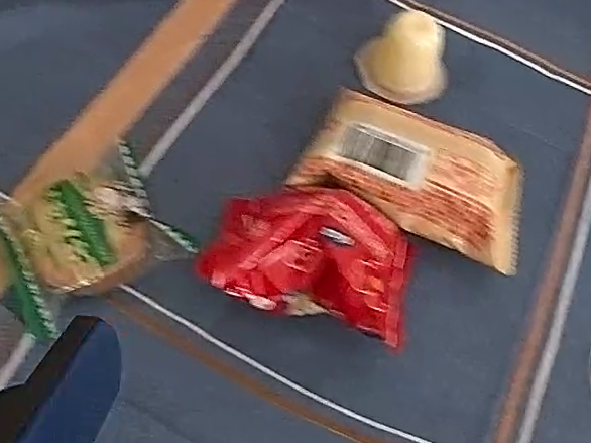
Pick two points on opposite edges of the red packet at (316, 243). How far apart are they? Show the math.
Physical size ≈ 5.2 cm
Opposite edges: (296, 311), (333, 187)
Size in pixels = √((333 − 296)² + (311 − 187)²) = 129 px
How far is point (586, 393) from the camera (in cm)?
25.1
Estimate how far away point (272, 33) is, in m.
0.332
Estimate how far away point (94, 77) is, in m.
0.293
